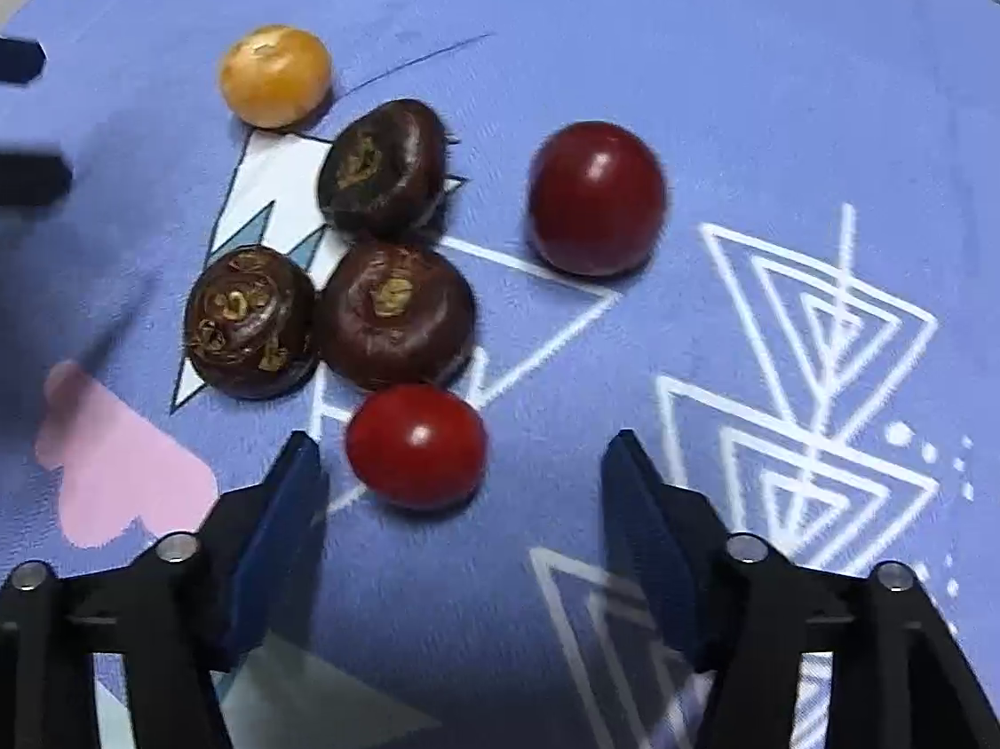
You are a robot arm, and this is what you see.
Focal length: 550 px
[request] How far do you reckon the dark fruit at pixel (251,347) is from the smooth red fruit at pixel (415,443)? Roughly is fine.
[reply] Roughly 2 in in a straight line.
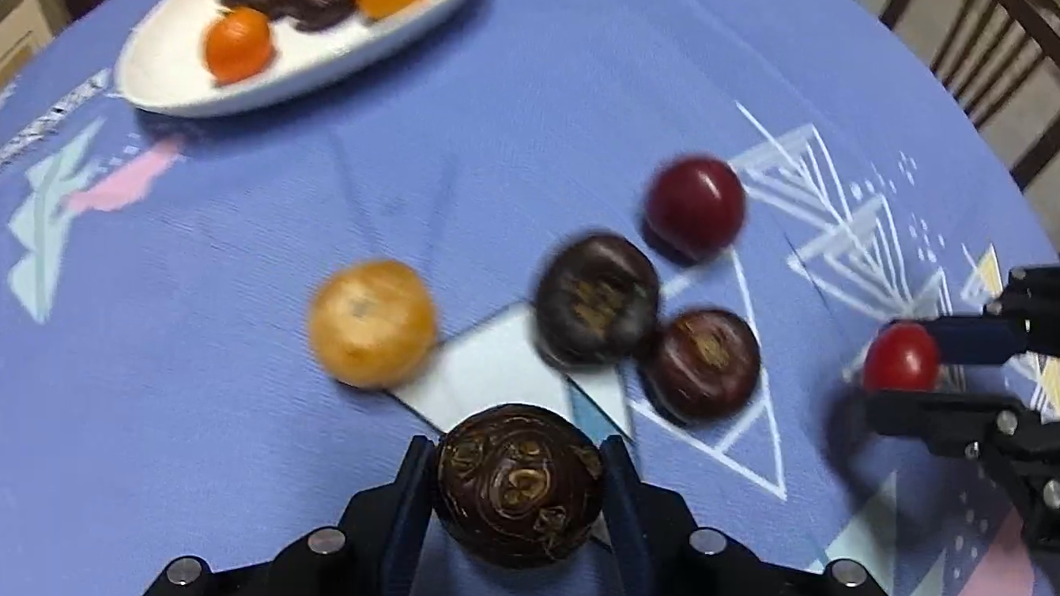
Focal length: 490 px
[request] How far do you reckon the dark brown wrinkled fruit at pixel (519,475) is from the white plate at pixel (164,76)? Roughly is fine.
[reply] Roughly 13 in in a straight line.
